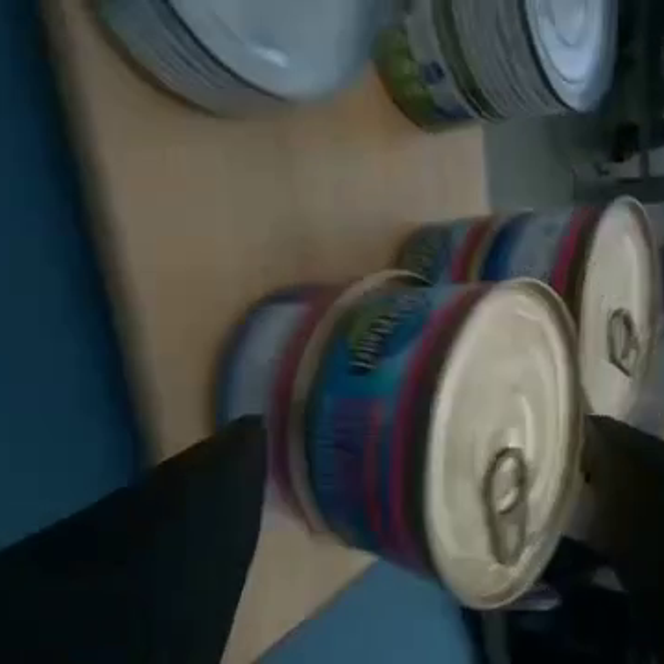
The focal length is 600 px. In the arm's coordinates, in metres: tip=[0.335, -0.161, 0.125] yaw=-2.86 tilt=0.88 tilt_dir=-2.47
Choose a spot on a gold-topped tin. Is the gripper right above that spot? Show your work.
Gold-topped tin: at (456, 434)
Spot straight below the gripper: (162, 386)
Offset right in the picture ≈ 0.027 m
Offset up in the picture ≈ -0.005 m
Picture right, in the arm's axes = (cos(yaw), sin(yaw)) = (cos(-2.86), sin(-2.86)) = (-0.961, -0.278)
Picture up, in the arm's axes = (-sin(yaw), cos(yaw)) = (0.278, -0.961)
Move = offset right × picture right + offset up × picture up = 0.027 × (-0.961, -0.278) + (-0.005) × (0.278, -0.961) = (-0.027, -0.003) m
Goal = tip + move = (0.335, -0.161) + (-0.027, -0.003) = (0.308, -0.164) m
Distance to move = √((-0.027)² + (-0.003)²) = 0.027 m
Lined up (within 0.02 m)? 0.027 ≥ 0.02, so no
